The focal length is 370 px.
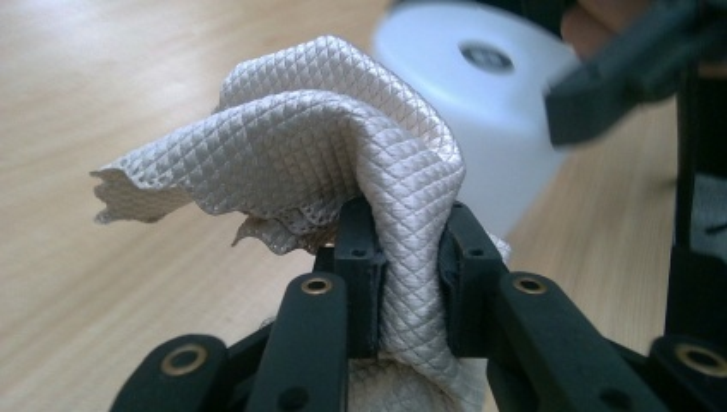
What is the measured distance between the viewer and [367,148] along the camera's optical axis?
8.5 cm

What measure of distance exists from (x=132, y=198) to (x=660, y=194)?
357 millimetres

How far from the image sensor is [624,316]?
216 millimetres

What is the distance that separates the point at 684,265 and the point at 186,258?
36.9 centimetres

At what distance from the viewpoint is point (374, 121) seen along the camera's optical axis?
3.40 inches

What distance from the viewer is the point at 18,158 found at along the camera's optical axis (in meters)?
0.215

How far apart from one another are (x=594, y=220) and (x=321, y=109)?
0.827 feet

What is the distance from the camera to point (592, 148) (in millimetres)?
319

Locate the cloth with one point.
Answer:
(343, 146)

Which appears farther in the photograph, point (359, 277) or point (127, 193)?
point (127, 193)

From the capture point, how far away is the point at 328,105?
0.083 metres

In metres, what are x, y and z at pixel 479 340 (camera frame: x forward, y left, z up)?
(0.068, -0.021, -0.024)

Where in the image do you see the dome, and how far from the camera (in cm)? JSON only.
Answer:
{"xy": [489, 110], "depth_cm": 11.0}

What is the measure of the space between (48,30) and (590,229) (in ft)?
1.439

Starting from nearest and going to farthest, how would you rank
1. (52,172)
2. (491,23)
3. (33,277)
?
(491,23), (33,277), (52,172)

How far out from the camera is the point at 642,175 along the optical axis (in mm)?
307

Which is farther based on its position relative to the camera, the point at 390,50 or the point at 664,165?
the point at 664,165

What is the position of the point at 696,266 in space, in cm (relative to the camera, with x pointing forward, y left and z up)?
(30.0, -27.1, -4.9)

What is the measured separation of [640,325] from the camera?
0.215 meters
